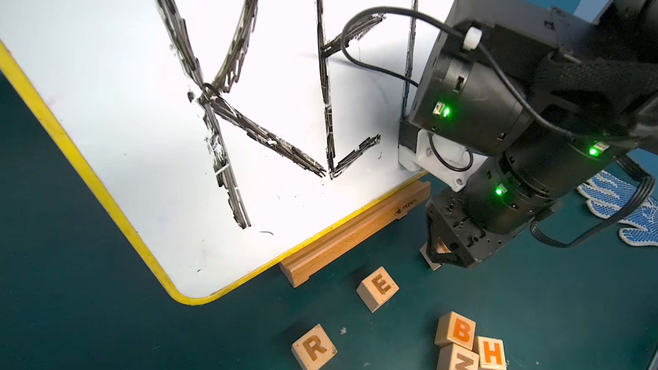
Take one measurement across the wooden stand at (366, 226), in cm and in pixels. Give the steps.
Physical size: about 17.9 cm
Edges: (285, 275), (430, 188)
Apparent size = sqrt((430 - 285)^2 + (275 - 188)^2) = 169 px
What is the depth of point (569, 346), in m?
0.347
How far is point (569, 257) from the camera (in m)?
0.410
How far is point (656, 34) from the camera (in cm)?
13.4
